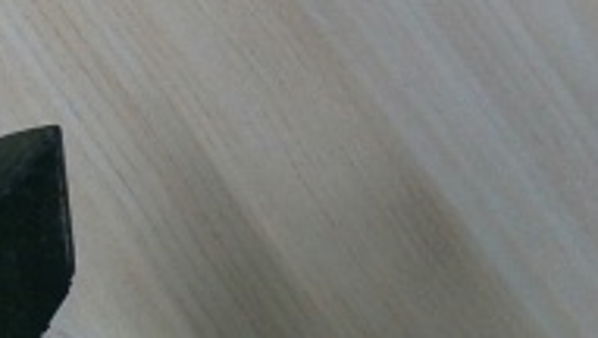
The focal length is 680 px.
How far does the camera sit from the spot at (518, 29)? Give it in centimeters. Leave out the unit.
13.9

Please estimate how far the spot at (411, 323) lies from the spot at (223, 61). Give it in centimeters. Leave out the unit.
6.3

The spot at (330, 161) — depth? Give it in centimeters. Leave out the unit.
13.4

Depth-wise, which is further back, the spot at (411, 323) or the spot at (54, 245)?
spot at (411, 323)

